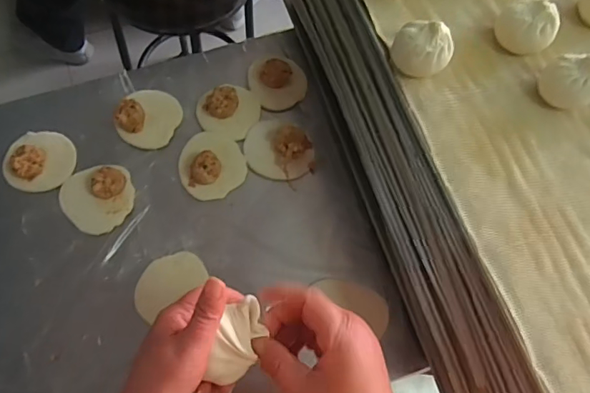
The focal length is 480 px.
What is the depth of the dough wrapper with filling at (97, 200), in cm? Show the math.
Endpoints: (58, 198), (135, 198)
True span ≈ 9.6 cm
Span in the image = 135 − 58 = 77 px
Depth = focal length × true span / span in the image = 480 × 9.6 / 77 = 59.8 cm
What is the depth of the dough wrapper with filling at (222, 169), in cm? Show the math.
Endpoints: (178, 167), (247, 167)
True span ≈ 8.9 cm
Span in the image = 247 − 178 = 69 px
Depth = focal length × true span / span in the image = 480 × 8.9 / 69 = 61.9 cm
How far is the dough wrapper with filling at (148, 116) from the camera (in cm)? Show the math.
Endpoints: (114, 119), (182, 119)
True span ≈ 9.0 cm
Span in the image = 182 − 114 = 68 px
Depth = focal length × true span / span in the image = 480 × 9.0 / 68 = 63.5 cm
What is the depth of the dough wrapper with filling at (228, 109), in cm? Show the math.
Endpoints: (195, 112), (261, 112)
True span ≈ 8.7 cm
Span in the image = 261 − 195 = 66 px
Depth = focal length × true span / span in the image = 480 × 8.7 / 66 = 63.3 cm
